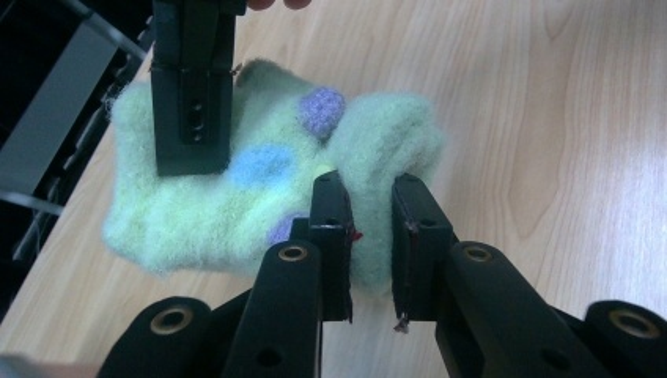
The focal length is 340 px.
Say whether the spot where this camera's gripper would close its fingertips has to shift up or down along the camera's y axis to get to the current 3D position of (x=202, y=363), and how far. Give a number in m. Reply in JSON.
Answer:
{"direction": "down", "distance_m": 0.020}

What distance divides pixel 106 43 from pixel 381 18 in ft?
5.243

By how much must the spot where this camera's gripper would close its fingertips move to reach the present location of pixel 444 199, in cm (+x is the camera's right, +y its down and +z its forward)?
(5.6, -0.2, 8.8)

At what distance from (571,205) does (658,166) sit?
0.132ft

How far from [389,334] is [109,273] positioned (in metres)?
0.275

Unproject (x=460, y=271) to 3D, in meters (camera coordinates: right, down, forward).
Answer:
(0.025, 0.016, 0.066)

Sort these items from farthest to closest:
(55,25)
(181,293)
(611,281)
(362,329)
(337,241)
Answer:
(55,25), (181,293), (362,329), (611,281), (337,241)

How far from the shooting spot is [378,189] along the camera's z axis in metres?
0.096

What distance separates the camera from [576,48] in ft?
0.657

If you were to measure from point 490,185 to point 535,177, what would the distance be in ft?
0.075

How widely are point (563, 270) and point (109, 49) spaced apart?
5.853 ft

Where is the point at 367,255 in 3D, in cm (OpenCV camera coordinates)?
(0.9, 1.8, 9.3)

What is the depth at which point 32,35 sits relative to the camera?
137.8cm

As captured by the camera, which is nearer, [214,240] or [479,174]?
[214,240]

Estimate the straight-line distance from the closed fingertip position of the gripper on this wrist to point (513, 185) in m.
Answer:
0.116

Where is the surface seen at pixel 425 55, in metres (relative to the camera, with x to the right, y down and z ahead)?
(0.067, -0.097, 0.248)

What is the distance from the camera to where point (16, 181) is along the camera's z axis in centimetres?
126.9

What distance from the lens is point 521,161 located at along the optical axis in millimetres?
190

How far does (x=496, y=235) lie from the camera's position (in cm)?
18.1

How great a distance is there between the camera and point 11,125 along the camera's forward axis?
136.7 centimetres

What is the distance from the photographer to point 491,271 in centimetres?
6.5

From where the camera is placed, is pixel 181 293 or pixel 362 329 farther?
pixel 181 293

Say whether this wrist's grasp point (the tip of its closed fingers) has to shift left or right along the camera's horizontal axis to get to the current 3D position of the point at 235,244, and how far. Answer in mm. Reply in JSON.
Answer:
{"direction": "left", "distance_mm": 37}

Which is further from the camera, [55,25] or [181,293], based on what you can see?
[55,25]

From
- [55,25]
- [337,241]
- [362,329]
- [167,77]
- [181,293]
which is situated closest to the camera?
[337,241]

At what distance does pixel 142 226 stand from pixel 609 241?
0.199 meters

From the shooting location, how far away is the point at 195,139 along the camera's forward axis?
0.359 feet
